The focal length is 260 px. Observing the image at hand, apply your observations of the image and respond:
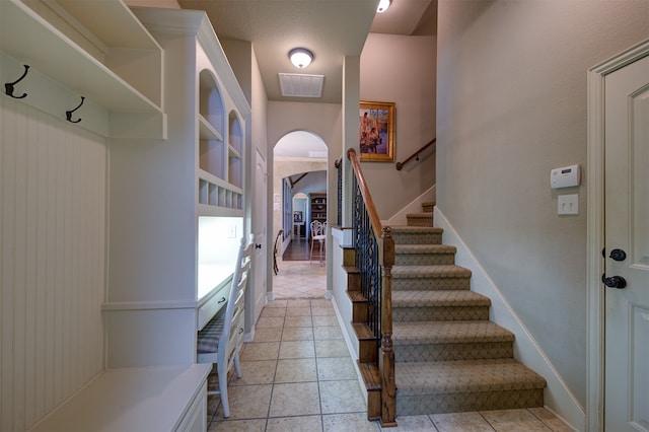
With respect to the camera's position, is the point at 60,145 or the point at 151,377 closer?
the point at 60,145

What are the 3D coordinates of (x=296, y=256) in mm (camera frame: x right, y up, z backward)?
(-890, -1278, -8156)

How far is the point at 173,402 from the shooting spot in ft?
3.90

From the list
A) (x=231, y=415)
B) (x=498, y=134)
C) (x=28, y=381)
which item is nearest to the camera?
(x=28, y=381)

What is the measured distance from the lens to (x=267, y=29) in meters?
2.47

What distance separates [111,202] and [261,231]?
1.96 metres

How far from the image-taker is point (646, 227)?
123 centimetres

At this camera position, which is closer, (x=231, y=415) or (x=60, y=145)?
(x=60, y=145)

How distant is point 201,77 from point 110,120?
0.67 meters

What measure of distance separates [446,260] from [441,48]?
239 cm

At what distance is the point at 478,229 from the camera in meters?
2.36

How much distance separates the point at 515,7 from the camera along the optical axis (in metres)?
1.93

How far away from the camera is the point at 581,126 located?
1.49 metres

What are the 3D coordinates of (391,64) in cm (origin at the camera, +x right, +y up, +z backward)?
(103, 231, -389)

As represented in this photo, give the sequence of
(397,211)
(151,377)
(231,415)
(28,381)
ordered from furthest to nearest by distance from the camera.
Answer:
(397,211) → (231,415) → (151,377) → (28,381)

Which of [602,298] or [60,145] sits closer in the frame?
[60,145]

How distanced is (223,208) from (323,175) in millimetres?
11556

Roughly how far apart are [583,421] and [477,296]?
0.91 meters

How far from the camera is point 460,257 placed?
2.57 m

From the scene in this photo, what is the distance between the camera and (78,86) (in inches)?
44.4

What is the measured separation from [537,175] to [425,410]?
174cm

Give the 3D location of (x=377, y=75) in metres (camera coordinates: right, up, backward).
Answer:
(0.81, 2.13, -3.88)

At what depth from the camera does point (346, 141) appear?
9.34ft
